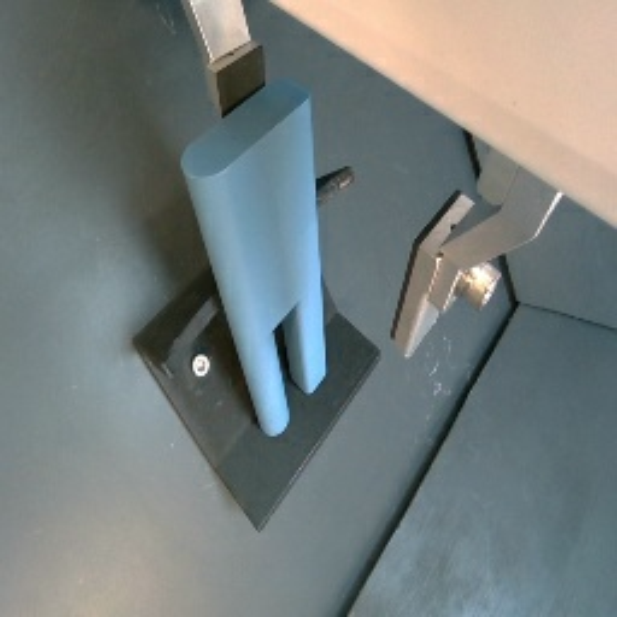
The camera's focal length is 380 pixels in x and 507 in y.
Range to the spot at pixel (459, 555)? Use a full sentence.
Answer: In this image, the depth of the spot at pixel (459, 555) is roughly 12.2 in.
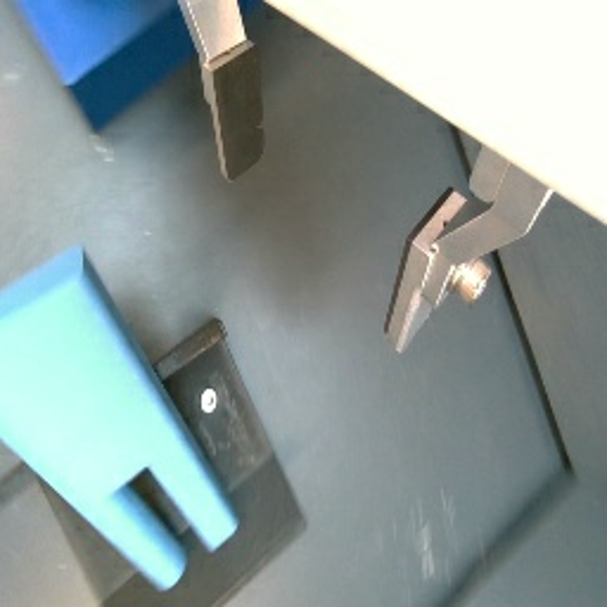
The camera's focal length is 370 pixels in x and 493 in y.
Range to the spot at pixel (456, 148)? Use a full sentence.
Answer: In this image, the depth of the spot at pixel (456, 148) is roughly 11.3 in.
